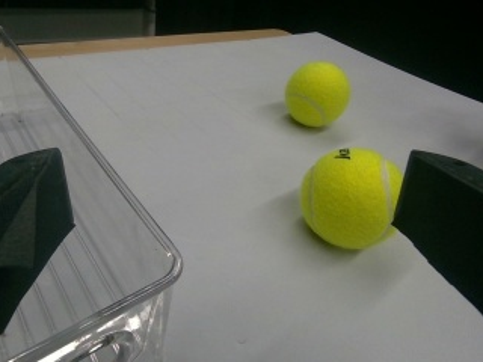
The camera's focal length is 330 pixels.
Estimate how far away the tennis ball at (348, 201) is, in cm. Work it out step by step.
Real span ≈ 6.4 cm
Endpoints: (340, 247), (358, 147)
Span in the image = √((358 - 340)² + (247 - 147)²) = 102 px
Distance from the camera = focal length · real span / span in the image = 330 · 6.4 / 102 = 20.7 cm
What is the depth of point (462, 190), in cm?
7.0
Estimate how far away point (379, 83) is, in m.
0.523
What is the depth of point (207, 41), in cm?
57.4
